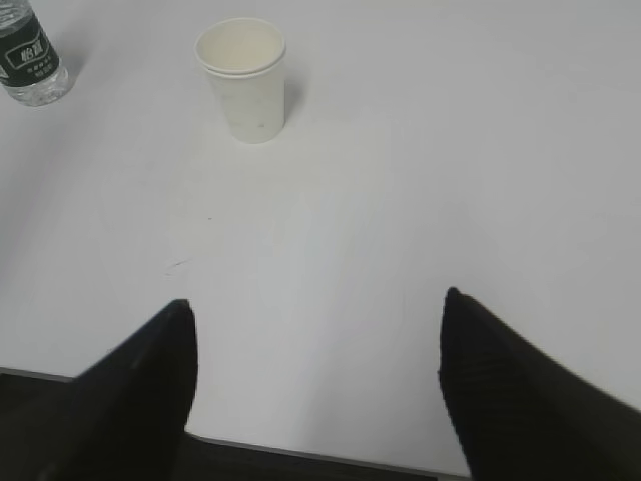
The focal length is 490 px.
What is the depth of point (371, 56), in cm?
52.9
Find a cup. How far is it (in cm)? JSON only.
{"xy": [243, 77], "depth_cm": 38.4}
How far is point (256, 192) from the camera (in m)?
0.425
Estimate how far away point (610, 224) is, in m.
0.392
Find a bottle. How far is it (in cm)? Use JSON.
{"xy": [31, 59], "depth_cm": 46.1}
